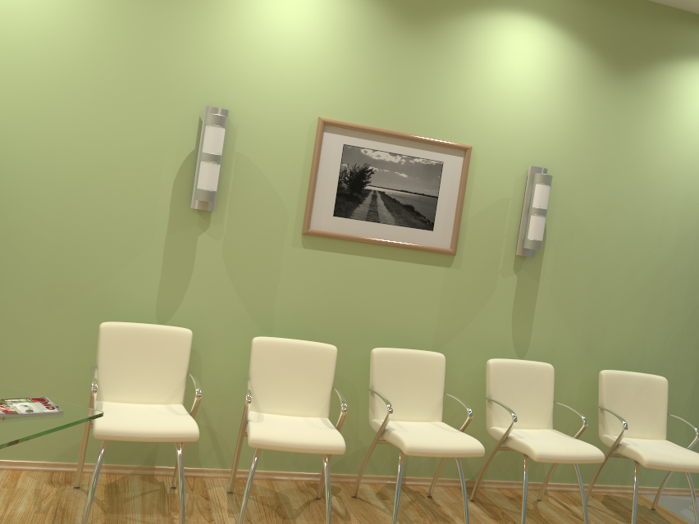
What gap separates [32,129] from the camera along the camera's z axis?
3.86 m

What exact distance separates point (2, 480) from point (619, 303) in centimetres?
391

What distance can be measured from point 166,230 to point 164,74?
0.86 m

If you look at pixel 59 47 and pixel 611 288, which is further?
pixel 611 288

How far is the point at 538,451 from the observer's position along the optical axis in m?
4.03

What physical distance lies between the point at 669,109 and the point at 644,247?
956 mm

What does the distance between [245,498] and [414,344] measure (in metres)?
1.47

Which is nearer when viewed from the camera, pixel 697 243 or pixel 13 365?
pixel 13 365

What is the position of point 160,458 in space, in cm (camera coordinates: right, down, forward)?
(-108, 113, 420)

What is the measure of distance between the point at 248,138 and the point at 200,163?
0.34 meters

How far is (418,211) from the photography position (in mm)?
4496

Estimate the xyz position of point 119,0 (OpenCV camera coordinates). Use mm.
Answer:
(-1245, -1416, 3913)

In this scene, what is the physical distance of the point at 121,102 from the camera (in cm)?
397

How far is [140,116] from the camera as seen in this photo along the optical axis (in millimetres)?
3999

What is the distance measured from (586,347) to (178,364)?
269 cm

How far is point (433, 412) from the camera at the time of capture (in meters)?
4.39

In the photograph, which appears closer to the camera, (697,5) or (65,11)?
(65,11)

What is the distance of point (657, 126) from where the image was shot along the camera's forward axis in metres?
4.91

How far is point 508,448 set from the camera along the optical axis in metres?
4.36

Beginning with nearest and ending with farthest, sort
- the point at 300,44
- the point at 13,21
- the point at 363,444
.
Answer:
1. the point at 13,21
2. the point at 300,44
3. the point at 363,444

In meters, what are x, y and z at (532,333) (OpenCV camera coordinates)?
(1.20, 0.47, 4.79)

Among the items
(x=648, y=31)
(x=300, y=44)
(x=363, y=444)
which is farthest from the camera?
(x=648, y=31)

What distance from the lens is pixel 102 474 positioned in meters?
4.10
